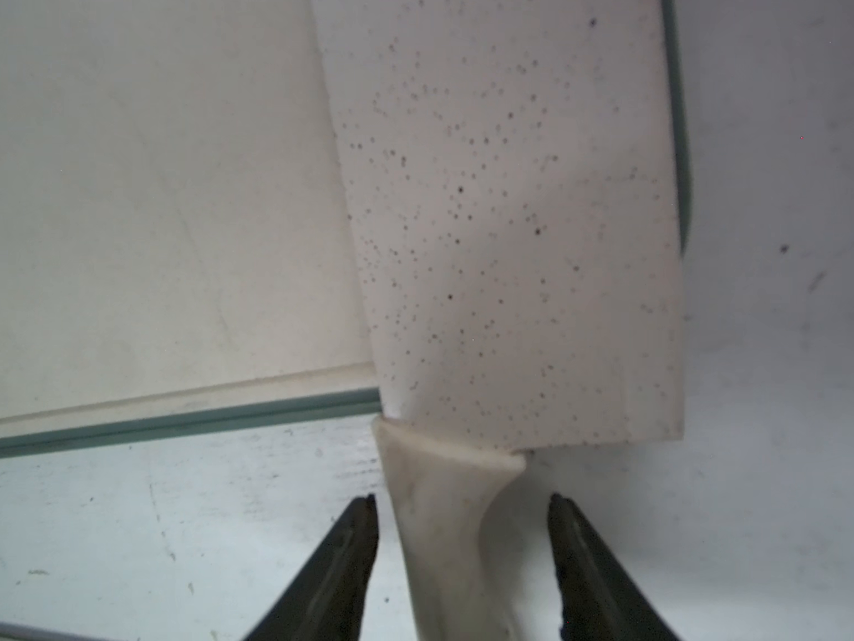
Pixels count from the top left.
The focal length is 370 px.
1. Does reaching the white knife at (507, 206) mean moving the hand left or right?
Right.
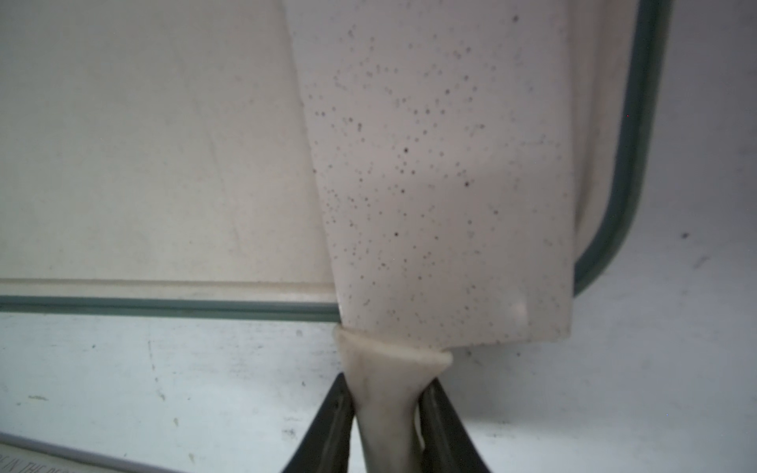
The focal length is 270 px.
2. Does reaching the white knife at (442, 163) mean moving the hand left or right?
Right.
